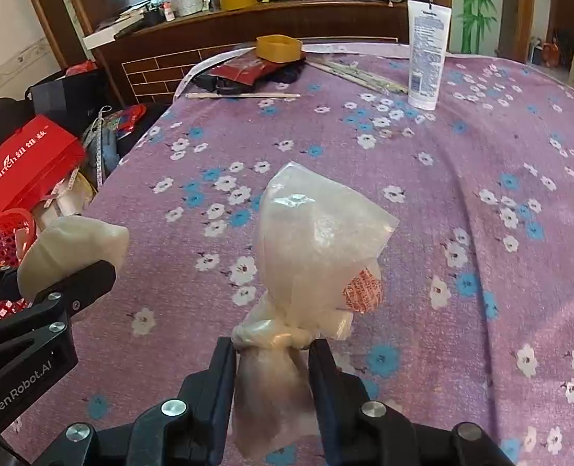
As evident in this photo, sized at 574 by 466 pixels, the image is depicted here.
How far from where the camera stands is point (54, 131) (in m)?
0.793

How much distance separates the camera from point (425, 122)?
391 mm

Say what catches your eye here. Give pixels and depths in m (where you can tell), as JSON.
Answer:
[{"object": "clear plastic bag", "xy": [316, 247]}, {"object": "glove", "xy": [76, 241], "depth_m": 0.143}]

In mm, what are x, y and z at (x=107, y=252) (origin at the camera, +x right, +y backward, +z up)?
(-101, -160, -9)

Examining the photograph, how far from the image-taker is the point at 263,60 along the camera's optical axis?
1.571 feet

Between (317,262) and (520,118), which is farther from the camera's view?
(520,118)

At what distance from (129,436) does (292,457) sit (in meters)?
0.140

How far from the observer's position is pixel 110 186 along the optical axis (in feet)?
1.221

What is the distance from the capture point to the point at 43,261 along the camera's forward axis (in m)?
0.127

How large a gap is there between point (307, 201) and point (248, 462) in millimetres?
167

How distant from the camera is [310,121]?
16.30 inches

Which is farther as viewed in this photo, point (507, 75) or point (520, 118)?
point (507, 75)

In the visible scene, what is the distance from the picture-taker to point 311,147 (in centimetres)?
37.3

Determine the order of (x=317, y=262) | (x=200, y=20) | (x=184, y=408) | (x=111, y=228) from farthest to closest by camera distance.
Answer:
(x=200, y=20), (x=111, y=228), (x=317, y=262), (x=184, y=408)

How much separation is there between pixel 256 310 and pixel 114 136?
108.2cm

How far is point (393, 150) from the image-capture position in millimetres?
355

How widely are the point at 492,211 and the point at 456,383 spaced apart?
0.186 meters

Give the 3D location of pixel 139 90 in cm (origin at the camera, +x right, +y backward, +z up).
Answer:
(-58.1, -110.7, 59.1)
